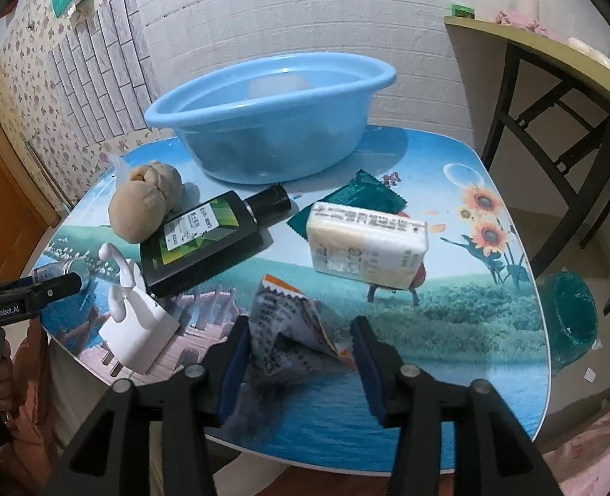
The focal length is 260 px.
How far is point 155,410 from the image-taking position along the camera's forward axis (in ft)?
0.191

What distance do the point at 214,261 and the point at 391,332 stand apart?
121 mm

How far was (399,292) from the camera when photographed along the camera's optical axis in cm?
15.1

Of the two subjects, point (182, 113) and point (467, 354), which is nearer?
point (467, 354)

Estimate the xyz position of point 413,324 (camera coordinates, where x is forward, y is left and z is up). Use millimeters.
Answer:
(136, -64, -45)

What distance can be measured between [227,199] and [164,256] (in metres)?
0.065

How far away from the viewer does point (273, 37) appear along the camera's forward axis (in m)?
0.528

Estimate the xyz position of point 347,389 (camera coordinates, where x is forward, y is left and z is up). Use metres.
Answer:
(0.117, -0.022, -0.073)

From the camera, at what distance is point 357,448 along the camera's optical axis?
0.313 feet

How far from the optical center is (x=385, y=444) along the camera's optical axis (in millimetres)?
95

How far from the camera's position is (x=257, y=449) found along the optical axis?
0.324ft

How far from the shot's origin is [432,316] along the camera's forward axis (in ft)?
0.452

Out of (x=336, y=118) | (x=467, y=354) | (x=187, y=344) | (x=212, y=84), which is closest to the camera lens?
(x=467, y=354)

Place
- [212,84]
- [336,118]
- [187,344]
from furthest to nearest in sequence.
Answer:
[212,84], [336,118], [187,344]

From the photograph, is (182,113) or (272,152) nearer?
(182,113)

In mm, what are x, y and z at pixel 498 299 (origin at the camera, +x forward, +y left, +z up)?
(137, -134, -34)

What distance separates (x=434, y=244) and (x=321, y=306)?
97mm

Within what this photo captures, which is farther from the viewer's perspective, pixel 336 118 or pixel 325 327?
pixel 336 118

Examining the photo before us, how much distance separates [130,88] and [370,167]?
0.967 meters

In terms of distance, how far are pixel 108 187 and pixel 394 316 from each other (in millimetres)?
418

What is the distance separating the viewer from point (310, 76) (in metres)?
0.293

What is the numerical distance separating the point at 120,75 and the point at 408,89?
99.4 cm

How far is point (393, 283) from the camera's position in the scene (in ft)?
0.481
